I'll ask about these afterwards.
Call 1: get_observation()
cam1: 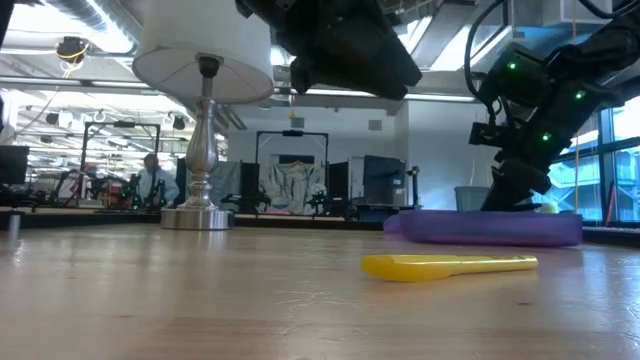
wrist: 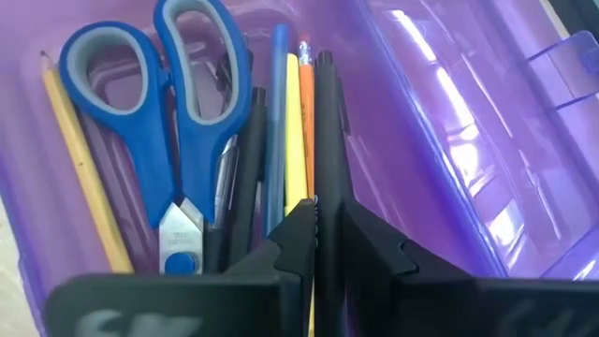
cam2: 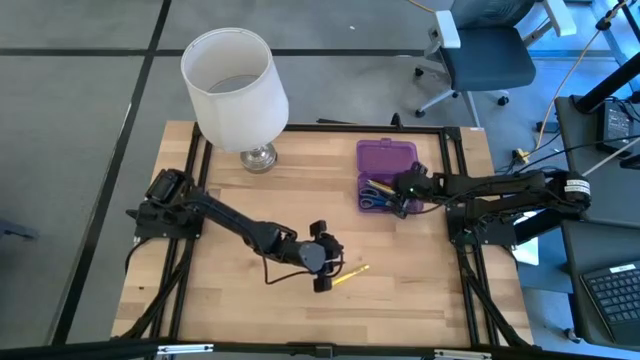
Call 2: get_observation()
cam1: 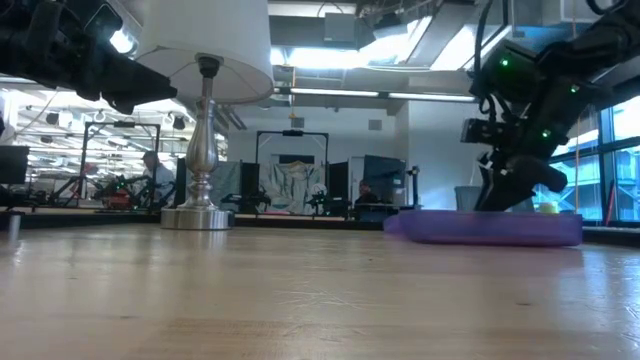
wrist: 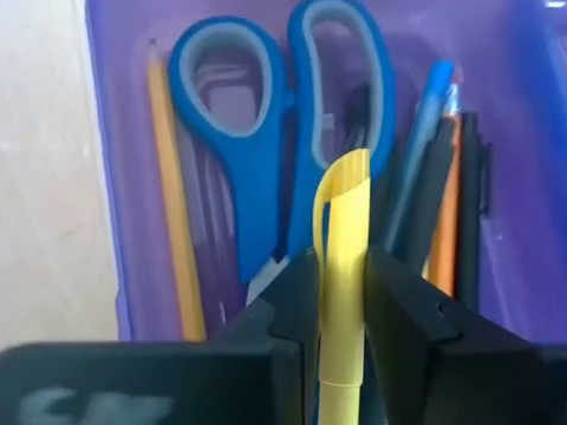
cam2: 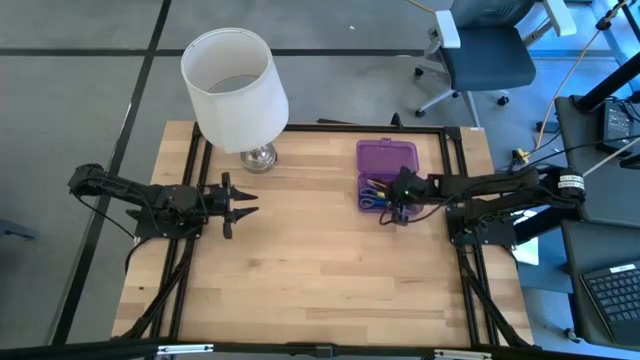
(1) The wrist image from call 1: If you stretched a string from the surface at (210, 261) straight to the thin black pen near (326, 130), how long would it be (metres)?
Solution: 0.069 metres.
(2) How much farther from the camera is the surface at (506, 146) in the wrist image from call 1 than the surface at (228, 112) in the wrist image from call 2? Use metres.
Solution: 0.045 metres.
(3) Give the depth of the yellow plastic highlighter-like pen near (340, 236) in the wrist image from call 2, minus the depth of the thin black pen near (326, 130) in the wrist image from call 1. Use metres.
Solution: -0.030 metres.
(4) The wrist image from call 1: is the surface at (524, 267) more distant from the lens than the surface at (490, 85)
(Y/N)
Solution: N.
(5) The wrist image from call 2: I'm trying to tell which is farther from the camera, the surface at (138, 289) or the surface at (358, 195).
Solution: The surface at (138, 289).
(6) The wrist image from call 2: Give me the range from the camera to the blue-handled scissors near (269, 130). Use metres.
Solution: 0.125 metres.
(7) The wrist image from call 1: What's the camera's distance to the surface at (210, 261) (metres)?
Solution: 0.113 metres.
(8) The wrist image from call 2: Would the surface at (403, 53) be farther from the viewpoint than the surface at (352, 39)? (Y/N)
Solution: Y.
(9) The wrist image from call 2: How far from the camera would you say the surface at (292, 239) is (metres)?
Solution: 0.118 metres.
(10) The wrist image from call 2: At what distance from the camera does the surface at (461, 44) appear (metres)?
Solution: 0.162 metres.
